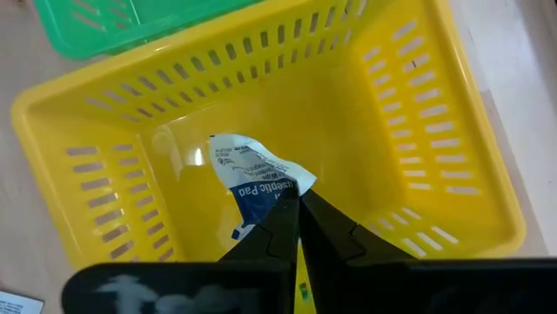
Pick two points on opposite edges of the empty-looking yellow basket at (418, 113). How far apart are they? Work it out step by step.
Actual size ≈ 16.4 cm
Opposite edges: (19, 138), (489, 126)
Apparent size = √((489 − 19)² + (138 − 126)²) = 470 px
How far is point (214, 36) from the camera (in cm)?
10.0
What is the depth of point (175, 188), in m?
0.152
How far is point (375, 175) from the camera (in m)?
0.156
